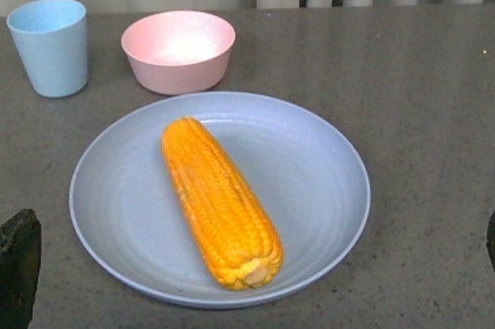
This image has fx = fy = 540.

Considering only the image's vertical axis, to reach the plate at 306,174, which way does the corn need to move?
Up.
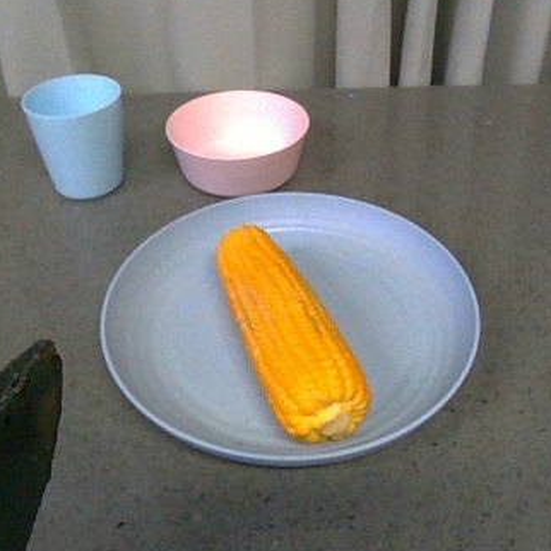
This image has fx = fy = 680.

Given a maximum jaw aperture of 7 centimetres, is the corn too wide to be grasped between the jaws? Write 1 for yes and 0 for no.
0
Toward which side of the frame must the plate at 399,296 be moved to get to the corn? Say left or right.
Left.
